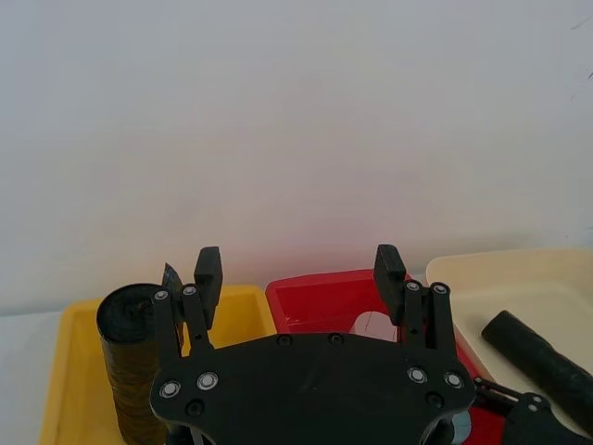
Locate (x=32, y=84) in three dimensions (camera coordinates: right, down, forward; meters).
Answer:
(-0.213, -0.113, 0.293)

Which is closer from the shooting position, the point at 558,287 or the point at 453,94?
the point at 453,94

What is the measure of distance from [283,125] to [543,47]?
0.29 m

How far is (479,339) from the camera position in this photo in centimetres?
50.1

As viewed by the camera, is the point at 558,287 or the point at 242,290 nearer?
the point at 242,290

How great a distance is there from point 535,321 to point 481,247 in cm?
13.5

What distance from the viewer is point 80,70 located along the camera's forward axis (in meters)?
0.29

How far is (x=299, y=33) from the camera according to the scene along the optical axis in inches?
12.47

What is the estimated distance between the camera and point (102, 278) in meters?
0.42

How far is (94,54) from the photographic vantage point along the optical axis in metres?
0.29

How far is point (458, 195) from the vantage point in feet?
1.58

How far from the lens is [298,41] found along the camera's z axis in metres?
0.32

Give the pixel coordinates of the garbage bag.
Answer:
[538, 358]

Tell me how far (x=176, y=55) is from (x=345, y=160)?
0.19 m

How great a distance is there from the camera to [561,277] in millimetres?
589

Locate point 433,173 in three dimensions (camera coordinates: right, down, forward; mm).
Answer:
(168, -61, 445)

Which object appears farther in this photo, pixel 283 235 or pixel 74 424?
pixel 283 235
